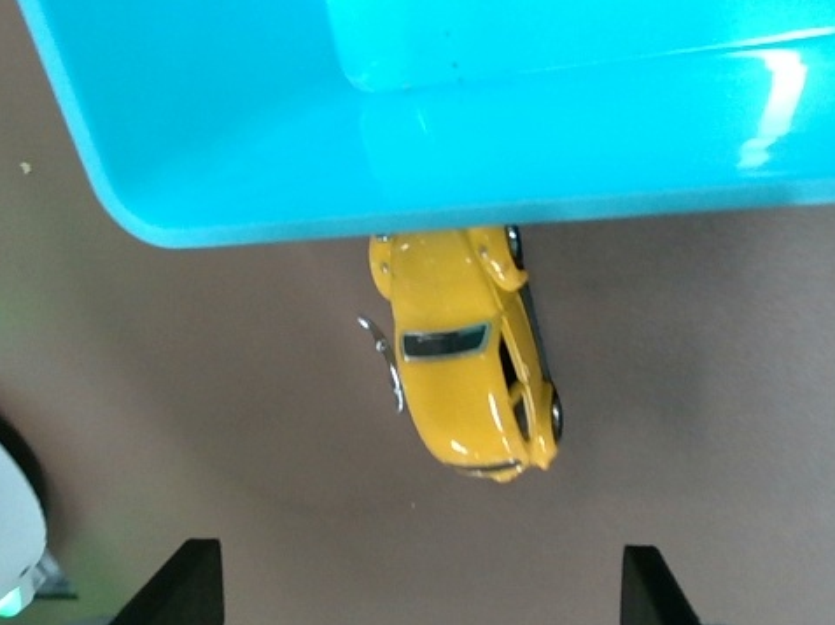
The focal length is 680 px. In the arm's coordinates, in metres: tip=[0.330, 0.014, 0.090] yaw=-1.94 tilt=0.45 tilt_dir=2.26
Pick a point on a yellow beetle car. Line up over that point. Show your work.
Yellow beetle car: at (470, 375)
Spot straight below the gripper: (478, 429)
Offset right in the image ≈ -0.002 m
Offset up in the image ≈ 0.020 m
Image right, in the arm's axes = (cos(yaw), sin(yaw)) = (cos(-1.94), sin(-1.94)) = (-0.361, -0.933)
Image up, in the arm's axes = (-sin(yaw), cos(yaw)) = (0.933, -0.361)
Move = offset right × image right + offset up × image up = -0.002 × (-0.361, -0.933) + 0.020 × (0.933, -0.361) = (0.019, -0.005) m
Goal = tip + move = (0.330, 0.014) + (0.019, -0.005) = (0.349, 0.009) m
Length of the move = √(0.019² + (-0.005)²) = 0.01965 m
Lined up before the move (within 0.02 m)? 0.01965 < 0.02, so yes
